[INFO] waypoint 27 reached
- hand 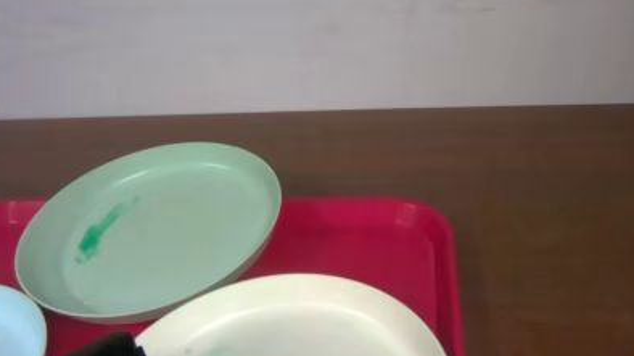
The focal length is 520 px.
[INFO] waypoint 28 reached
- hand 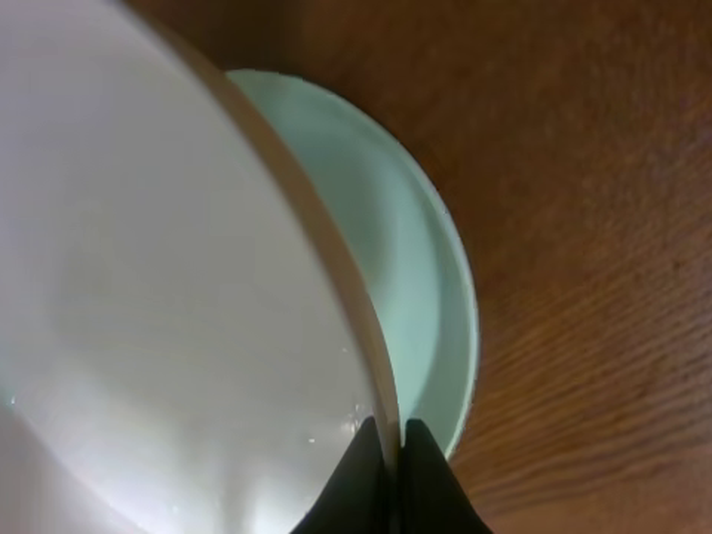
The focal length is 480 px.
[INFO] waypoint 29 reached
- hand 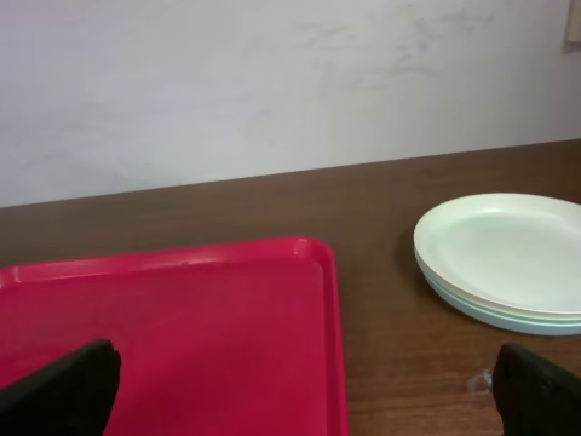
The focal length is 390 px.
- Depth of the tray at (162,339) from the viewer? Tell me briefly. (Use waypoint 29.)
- 34.3 cm.
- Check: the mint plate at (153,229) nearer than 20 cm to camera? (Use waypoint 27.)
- no
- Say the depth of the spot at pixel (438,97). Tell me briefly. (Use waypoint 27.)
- About 60.5 cm.
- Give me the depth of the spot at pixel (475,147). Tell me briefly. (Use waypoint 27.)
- I'd estimate 51.3 cm.
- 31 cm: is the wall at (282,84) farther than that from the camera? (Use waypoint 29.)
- yes
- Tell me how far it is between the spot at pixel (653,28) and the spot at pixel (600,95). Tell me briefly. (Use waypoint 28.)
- It's about 2.4 cm.
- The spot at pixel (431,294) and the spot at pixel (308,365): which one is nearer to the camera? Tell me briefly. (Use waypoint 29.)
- It looks like the spot at pixel (308,365) is nearer.
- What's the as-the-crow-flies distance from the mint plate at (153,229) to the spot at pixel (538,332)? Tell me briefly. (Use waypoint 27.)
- 29.3 cm or so.
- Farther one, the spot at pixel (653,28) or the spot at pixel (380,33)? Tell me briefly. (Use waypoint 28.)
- The spot at pixel (380,33) is farther.
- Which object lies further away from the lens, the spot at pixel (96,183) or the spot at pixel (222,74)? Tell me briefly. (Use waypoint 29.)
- The spot at pixel (96,183) is farther.
